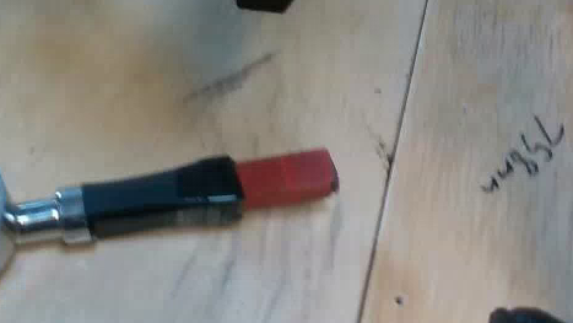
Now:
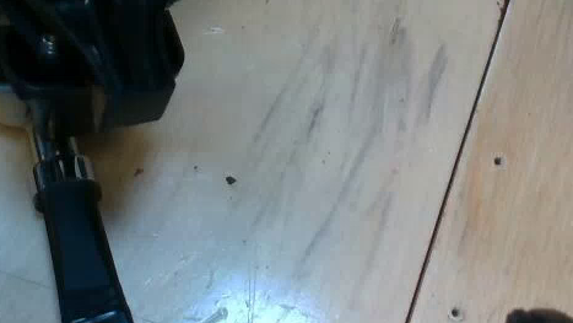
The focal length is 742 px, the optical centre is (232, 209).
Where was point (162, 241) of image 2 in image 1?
out of view
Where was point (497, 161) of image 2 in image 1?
[398, 301]
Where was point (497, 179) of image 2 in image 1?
[400, 318]
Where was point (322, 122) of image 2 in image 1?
[234, 275]
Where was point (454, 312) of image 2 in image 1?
out of view
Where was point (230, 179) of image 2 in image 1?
out of view
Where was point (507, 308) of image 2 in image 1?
out of view
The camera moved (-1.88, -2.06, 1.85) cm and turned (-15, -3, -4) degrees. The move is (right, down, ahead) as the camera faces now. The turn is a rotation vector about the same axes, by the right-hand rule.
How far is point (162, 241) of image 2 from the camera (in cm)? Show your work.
Same point in image 1: out of view, so can't triangulate
Depth by eye ≈ 29.8 cm
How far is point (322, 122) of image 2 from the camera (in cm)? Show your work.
Same point in image 1: (234, 275)
Lens distortion: small
Without the rotation = (234, 275) rotated by (15, 3, 4) degrees = (276, 81)
Shift in x = 276 - 322 = -46 px
Pixels from centre = 276 - 232 = 44 px
Depth = (focal length × move right - pixels from centre × move ahead) / shift = (742 × (-1.88) - 44 × 1.85) / (-46) = (-1394.96 - 81.4) / (-46) = -1476.36 / (-46) = 32.1 cm
